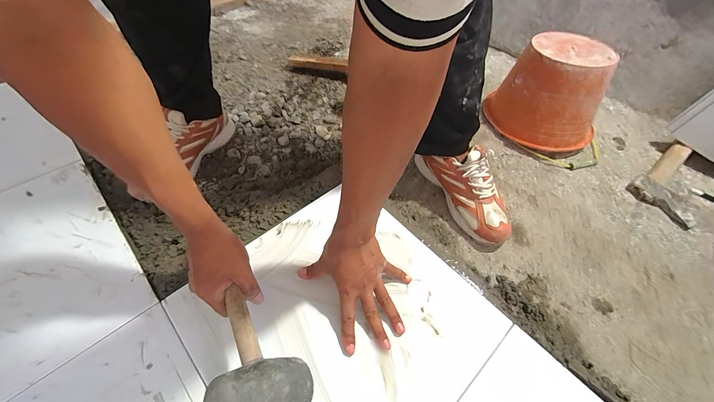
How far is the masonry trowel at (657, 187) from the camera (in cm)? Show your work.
Endpoints: (682, 143), (682, 229)
Real span: about 19.9 cm
Span in pixels = 229 - 143 = 86 px
Focal length: about 300 px
Depth = focal length * real span / span in pixels = 300 * 19.9 / 86 = 69.4 cm
